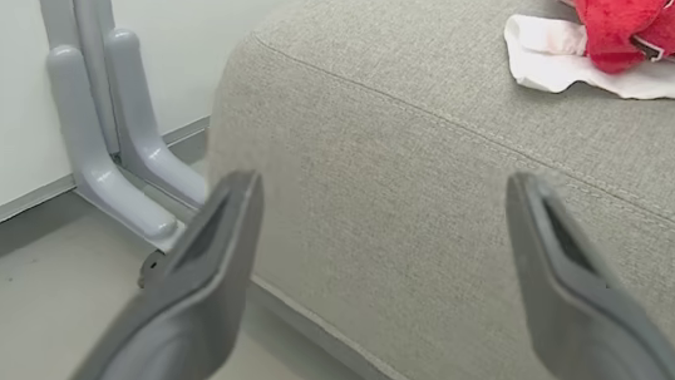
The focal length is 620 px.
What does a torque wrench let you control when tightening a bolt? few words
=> How much torque is applied
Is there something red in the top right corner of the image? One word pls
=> Yes
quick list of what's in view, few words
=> Grey upholstered furniture, red fabric item, white cloth, grey stand, white panels, gripper fingers
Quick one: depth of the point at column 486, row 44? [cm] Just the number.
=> 42.9
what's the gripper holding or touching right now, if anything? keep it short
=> Nothing, fingers are open
